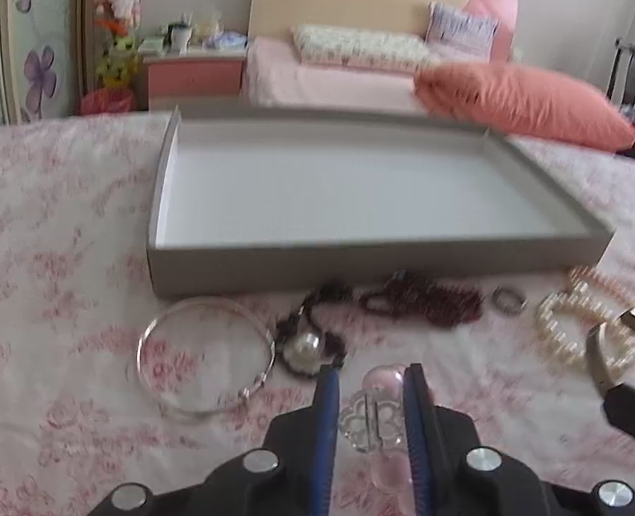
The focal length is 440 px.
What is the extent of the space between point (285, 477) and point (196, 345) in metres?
0.147

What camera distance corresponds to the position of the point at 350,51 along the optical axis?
5.620 feet

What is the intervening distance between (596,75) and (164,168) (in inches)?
130.53

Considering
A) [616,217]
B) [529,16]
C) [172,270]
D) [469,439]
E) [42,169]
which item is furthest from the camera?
[529,16]

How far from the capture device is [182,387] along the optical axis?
0.613 feet

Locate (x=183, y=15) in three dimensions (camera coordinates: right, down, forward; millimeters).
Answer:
(-714, -1222, 1894)

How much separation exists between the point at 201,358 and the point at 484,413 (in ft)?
0.457

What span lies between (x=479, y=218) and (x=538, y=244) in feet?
0.247

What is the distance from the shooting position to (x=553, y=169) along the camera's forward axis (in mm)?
455

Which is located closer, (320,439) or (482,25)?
(320,439)

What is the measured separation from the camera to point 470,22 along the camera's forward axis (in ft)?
6.492

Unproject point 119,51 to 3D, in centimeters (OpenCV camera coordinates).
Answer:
(-95.6, -96.0, 172.8)

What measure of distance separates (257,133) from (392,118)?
134mm

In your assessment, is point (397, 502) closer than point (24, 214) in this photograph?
Yes

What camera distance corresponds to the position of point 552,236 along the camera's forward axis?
0.261 meters

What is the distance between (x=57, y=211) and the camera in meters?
0.279

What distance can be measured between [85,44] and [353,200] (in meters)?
2.191

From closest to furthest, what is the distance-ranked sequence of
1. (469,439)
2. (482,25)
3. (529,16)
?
(469,439) → (482,25) → (529,16)

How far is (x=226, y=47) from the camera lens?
1814 mm

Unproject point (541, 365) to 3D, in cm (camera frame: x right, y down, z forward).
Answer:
(12.6, 6.1, 21.8)

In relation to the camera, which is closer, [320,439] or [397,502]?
[320,439]

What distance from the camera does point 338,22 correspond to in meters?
2.001

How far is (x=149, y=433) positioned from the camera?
0.166 metres
